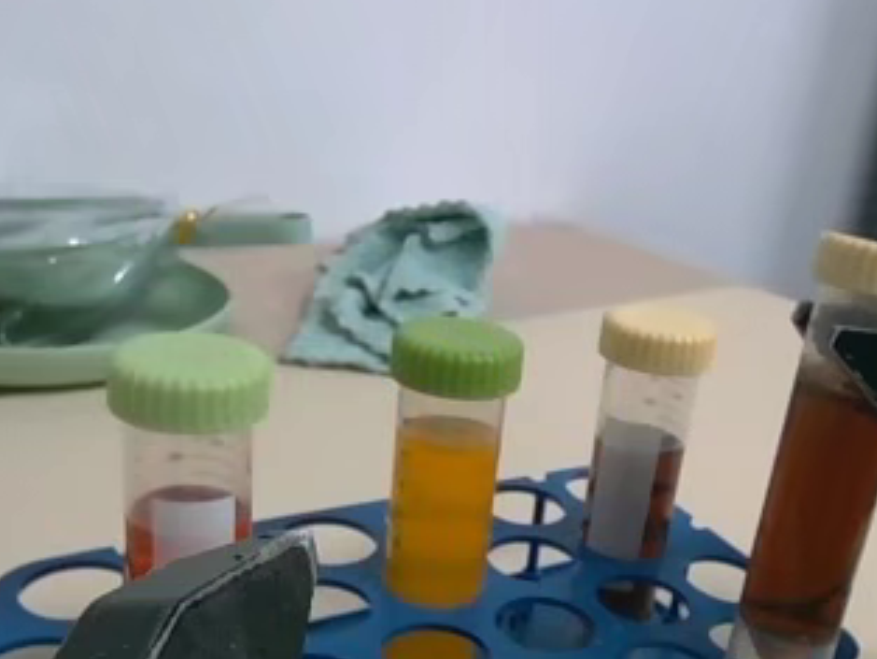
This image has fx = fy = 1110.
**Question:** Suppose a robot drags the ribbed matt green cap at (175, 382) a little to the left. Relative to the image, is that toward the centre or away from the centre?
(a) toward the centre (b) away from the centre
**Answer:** b

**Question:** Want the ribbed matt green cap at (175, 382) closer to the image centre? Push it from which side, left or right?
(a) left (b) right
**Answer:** a

